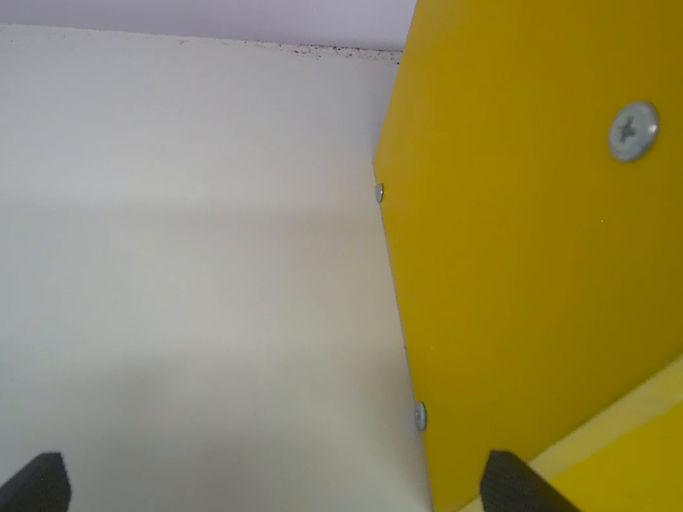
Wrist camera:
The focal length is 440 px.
- point (235,350) distance from lens (centimetres): 20
- point (165,107) z-depth (centimetres): 30
- 3D dist point (78,23) to point (664,397) (centimetres): 47
- point (360,185) ↔ point (181,486) distance (centimetres): 19
- point (181,486) distance from lens (centimetres): 16
- camera-to-point (82,505) distance (centimetres): 15
- point (78,23) or point (360,185) nearer camera: point (360,185)
